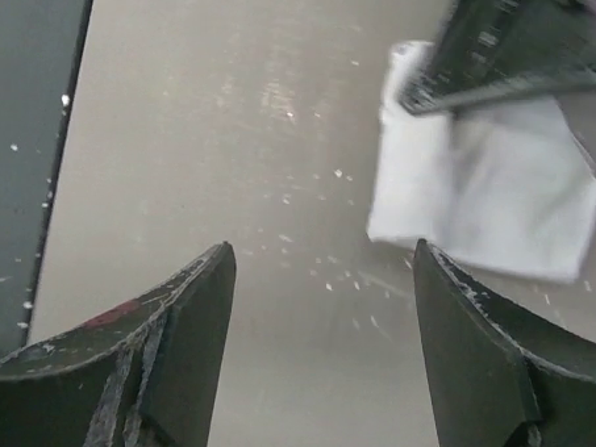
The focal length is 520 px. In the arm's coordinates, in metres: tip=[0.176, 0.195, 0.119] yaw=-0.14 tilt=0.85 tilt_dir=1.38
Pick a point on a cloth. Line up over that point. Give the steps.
Cloth: at (496, 184)
Going straight down, the gripper lands at: (314, 224)
Error right in the picture ≈ 0.091 m
Error up in the picture ≈ 0.020 m
Picture right, in the arm's axes = (cos(yaw), sin(yaw)) = (cos(-0.14), sin(-0.14)) = (0.990, -0.140)
Picture up, in the arm's axes = (-sin(yaw), cos(yaw)) = (0.140, 0.990)
Move = error right × picture right + error up × picture up = 0.091 × (0.990, -0.140) + 0.020 × (0.140, 0.990) = (0.093, 0.007) m
Goal = tip + move = (0.176, 0.195) + (0.093, 0.007) = (0.269, 0.202) m
Length of the move = √(0.093² + 0.007²) = 0.093 m
Already lined up (within 0.02 m)? 0.093 ≥ 0.02, so no
